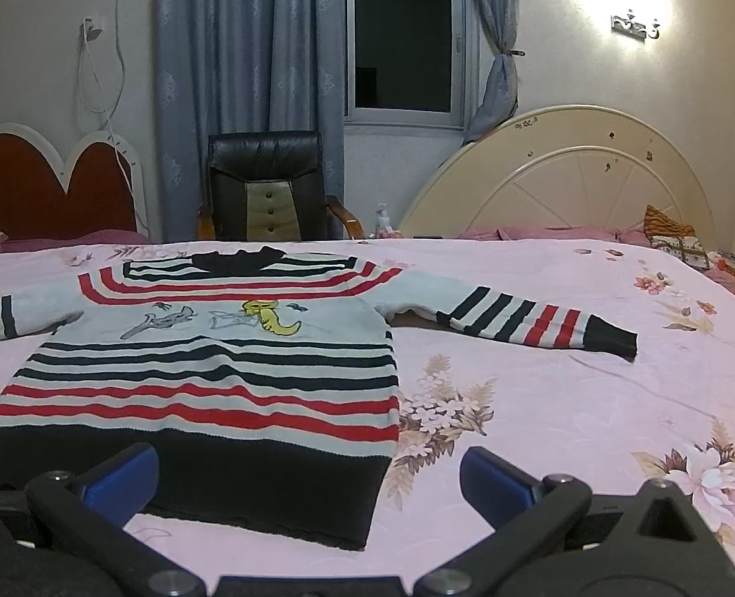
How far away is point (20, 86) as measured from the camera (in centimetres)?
161.4

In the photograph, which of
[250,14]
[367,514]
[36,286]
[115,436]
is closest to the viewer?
[367,514]

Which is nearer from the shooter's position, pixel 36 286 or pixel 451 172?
pixel 36 286

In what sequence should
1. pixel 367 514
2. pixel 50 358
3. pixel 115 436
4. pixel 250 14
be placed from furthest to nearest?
1. pixel 250 14
2. pixel 50 358
3. pixel 115 436
4. pixel 367 514

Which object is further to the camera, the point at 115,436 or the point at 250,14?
the point at 250,14

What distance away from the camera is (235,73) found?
172.3cm

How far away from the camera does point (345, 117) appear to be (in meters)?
2.00

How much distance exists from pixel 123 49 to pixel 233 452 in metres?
2.08

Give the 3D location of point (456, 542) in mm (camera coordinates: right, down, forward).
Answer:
(65, 166, 286)

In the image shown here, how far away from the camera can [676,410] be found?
425 millimetres

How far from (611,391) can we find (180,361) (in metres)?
0.48

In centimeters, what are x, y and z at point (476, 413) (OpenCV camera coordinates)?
(10.5, 10.7, 42.4)

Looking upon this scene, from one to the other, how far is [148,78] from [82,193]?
618 millimetres

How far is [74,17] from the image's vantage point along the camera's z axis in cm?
155.6

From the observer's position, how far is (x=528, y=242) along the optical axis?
911mm

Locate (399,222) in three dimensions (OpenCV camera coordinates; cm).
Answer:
(15.3, -36.0, 217.2)

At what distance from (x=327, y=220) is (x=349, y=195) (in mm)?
293

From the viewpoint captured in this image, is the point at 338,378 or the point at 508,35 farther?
the point at 508,35

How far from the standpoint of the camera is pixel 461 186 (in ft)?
6.84

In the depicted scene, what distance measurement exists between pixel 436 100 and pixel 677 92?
1452 millimetres

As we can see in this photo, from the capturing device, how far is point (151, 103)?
180.3cm

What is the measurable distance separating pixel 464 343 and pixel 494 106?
5.711 ft

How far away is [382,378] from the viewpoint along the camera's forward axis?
465mm
